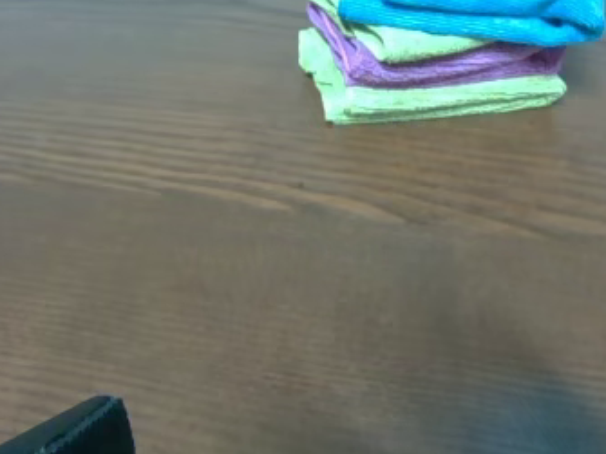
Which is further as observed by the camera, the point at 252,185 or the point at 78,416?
the point at 252,185

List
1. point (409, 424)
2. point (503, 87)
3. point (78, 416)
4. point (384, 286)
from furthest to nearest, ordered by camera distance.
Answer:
point (503, 87), point (384, 286), point (409, 424), point (78, 416)

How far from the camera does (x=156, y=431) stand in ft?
0.800

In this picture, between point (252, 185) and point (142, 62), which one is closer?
point (252, 185)

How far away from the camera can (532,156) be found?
340 millimetres

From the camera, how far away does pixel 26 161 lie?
0.377 meters

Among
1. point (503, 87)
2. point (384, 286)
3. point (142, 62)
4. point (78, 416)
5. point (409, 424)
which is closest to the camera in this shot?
point (78, 416)

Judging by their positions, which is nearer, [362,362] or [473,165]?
[362,362]

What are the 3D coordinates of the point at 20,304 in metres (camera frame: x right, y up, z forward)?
(-0.130, -0.036, 0.297)

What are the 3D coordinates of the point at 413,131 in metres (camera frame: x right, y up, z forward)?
(0.070, 0.061, 0.367)

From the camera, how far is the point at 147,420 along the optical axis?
9.74 inches

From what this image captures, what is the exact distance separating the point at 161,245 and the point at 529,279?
187 mm

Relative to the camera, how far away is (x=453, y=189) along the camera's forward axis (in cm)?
32.7

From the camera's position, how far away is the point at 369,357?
10.08 inches

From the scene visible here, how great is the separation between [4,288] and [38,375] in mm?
58

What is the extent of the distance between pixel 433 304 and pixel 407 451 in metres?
0.072

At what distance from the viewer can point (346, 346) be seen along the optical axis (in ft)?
0.857

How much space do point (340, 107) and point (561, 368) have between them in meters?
0.203

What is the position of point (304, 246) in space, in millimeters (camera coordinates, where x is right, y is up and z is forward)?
(2, -10, 306)

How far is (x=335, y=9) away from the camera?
0.350 metres

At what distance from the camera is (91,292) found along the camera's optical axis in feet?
0.982

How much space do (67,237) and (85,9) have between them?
275 millimetres

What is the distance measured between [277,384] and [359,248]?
0.275ft
